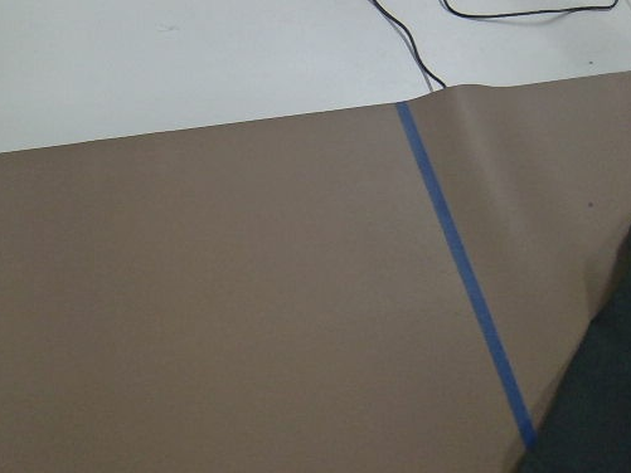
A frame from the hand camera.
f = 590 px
Prompt: Range to the surface at (x=168, y=396), in mm?
Response: As far as I can tell, the surface at (x=168, y=396) is 340mm from the camera.

Prompt: what's the real distance the surface at (x=518, y=289) to the surface at (x=622, y=93)
[mm]
Response: The segment joining the surface at (x=518, y=289) and the surface at (x=622, y=93) has a length of 227mm.

Prompt: Tell me how far into the scene the surface at (x=40, y=211) sits, measured from the camera. [mm]
Response: The surface at (x=40, y=211) sits 375mm from the camera.

Prompt: Tell me how far it is between the surface at (x=168, y=396) and the surface at (x=625, y=422). [mm]
Response: The surface at (x=625, y=422) lies at a distance from the surface at (x=168, y=396) of about 289mm.

Prompt: how far is it the surface at (x=553, y=152) to the surface at (x=472, y=42)
[mm]
Response: The surface at (x=553, y=152) and the surface at (x=472, y=42) are 239mm apart.

Prompt: What's the camera's distance to the surface at (x=553, y=152), in mm?
Response: The surface at (x=553, y=152) lies at roughly 470mm from the camera.

Prompt: Distance of the surface at (x=625, y=422) from the lens, in mm?
Response: The picture puts the surface at (x=625, y=422) at a depth of 381mm.

